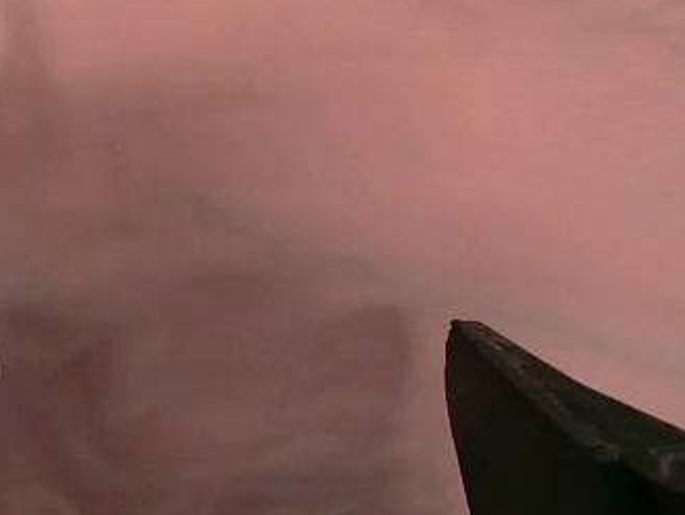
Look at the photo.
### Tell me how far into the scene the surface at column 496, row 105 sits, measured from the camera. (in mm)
It's 170 millimetres away.

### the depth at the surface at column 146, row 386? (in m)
About 0.162 metres.

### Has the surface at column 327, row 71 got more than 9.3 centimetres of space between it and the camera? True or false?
True

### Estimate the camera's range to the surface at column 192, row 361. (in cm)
About 16.4 centimetres.

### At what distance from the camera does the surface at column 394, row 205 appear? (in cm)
Estimated at 16.8 centimetres.

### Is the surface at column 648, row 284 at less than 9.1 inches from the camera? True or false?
True

